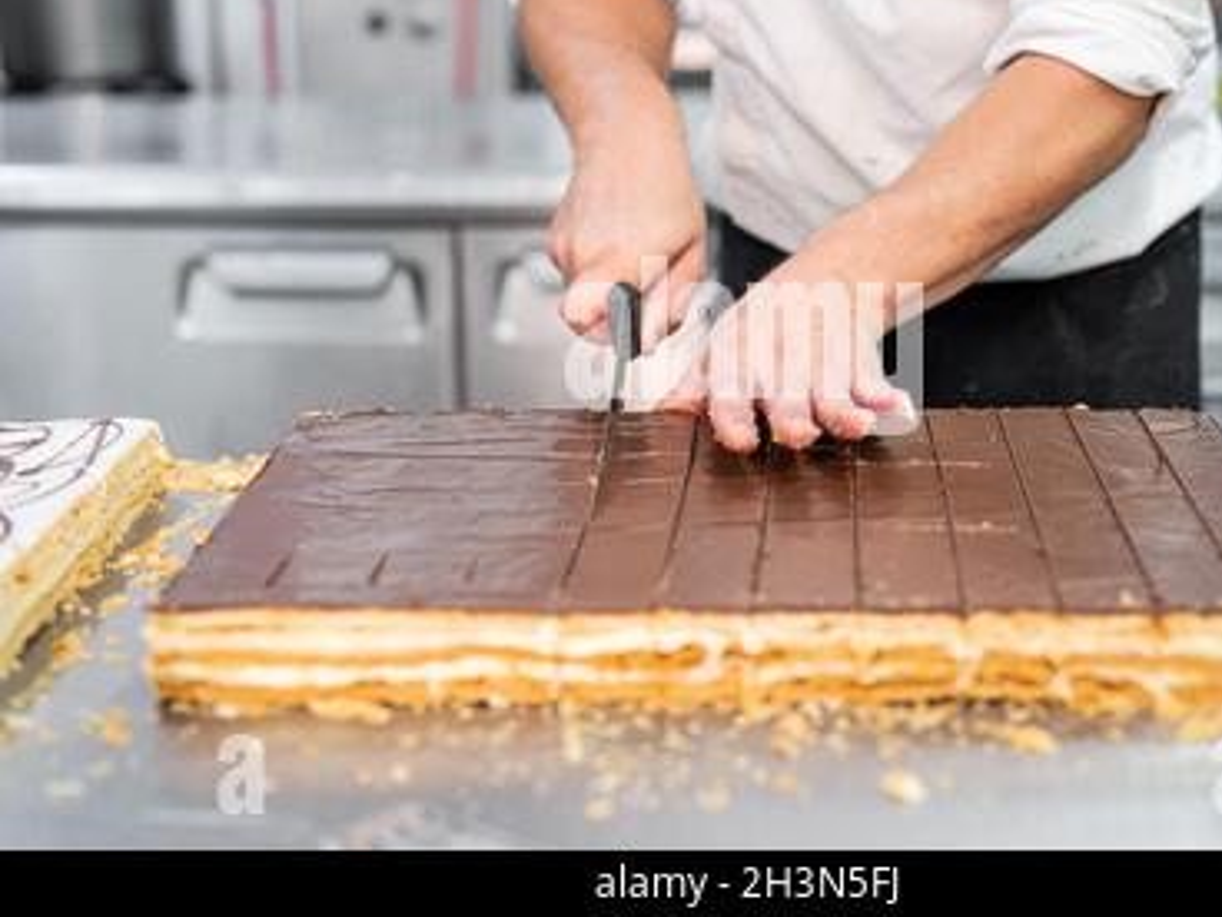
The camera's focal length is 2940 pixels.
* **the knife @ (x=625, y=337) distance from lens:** 1.76 metres.
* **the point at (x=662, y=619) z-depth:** 1.46 metres.
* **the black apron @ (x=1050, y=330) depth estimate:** 2.04 metres.
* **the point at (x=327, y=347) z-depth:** 2.65 metres.
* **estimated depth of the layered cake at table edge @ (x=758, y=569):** 1.50 metres.
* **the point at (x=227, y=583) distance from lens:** 1.48 metres.
